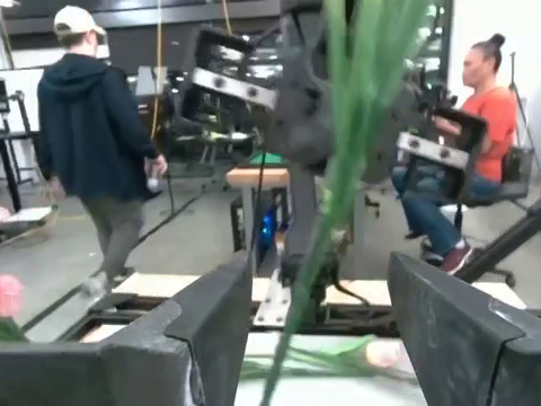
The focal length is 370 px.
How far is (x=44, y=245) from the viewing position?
3352 millimetres

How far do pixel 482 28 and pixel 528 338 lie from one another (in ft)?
14.202

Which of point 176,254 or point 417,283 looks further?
point 176,254

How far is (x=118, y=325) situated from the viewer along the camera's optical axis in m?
0.608

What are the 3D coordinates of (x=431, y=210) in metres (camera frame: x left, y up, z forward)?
(-0.945, -0.044, 2.100)

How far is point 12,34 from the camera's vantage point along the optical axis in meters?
3.654

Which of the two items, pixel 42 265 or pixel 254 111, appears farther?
pixel 42 265

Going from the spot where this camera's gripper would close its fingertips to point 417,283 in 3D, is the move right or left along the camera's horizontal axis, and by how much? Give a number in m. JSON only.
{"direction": "right", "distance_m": 0.019}

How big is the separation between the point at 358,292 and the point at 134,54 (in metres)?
3.899

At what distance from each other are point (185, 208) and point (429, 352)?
419.3 cm

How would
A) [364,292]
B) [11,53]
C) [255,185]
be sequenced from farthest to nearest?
[11,53], [255,185], [364,292]

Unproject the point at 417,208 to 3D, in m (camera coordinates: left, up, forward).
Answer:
(-0.873, -0.031, 2.125)

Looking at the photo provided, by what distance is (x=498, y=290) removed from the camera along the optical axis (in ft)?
2.117

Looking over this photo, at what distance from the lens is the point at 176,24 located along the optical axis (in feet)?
12.152

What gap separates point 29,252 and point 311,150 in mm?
3688

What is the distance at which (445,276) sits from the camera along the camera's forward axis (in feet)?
0.277

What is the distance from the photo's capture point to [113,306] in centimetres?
65.1

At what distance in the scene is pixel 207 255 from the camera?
2906 mm

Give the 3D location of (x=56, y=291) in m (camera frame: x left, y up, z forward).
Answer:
(1.453, -0.604, 2.529)

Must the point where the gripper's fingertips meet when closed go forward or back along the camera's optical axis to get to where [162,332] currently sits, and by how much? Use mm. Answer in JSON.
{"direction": "back", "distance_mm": 47}

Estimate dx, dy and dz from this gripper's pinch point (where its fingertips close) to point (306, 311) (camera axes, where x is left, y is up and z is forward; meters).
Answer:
(-0.041, -0.150, 0.457)

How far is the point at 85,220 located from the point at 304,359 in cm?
401.3

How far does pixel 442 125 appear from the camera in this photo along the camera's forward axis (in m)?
0.223

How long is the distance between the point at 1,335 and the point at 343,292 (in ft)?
1.745

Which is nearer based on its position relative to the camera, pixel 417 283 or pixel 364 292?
pixel 417 283

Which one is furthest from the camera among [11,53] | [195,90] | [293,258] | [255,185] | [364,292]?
[11,53]

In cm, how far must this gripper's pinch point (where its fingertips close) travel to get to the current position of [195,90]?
14.9
